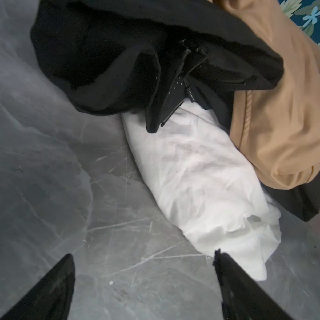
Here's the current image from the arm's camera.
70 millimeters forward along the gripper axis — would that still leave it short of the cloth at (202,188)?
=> yep
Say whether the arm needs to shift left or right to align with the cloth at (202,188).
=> right
